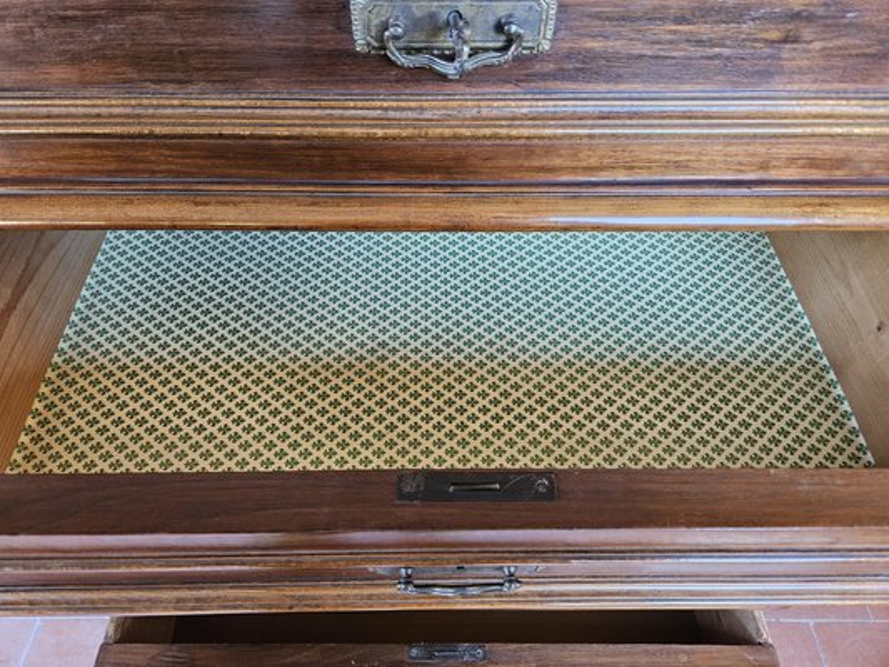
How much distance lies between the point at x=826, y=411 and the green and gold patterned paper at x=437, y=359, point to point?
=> 0.293 m
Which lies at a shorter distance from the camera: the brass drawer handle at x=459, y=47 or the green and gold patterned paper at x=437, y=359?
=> The brass drawer handle
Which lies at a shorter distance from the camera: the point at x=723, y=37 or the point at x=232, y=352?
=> The point at x=723, y=37
